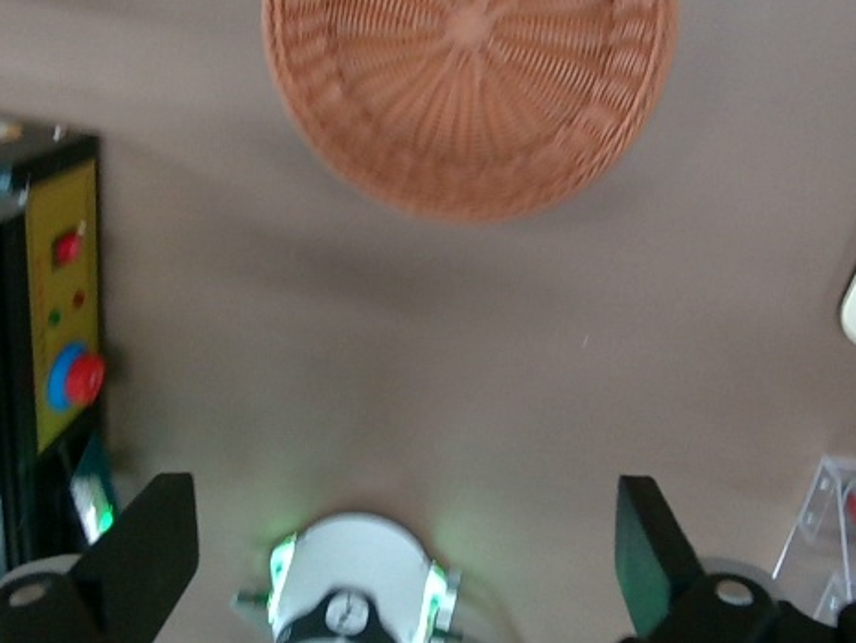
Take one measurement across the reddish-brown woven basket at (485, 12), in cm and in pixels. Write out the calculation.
Physical size ≈ 29.7 cm
Endpoints: (264, 12), (674, 12)
Size in pixels = 674 − 264 = 410 px
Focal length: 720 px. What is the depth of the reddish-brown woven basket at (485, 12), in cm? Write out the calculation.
Depth = focal length × physical size / size in pixels = 720 × 29.7 / 410 = 52.2 cm
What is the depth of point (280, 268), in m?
0.644
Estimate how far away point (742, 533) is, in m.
0.723
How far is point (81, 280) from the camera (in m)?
0.615
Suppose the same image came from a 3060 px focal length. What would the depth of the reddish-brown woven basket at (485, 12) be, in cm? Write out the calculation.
Depth = focal length × physical size / size in pixels = 3060 × 29.7 / 410 = 221.7 cm
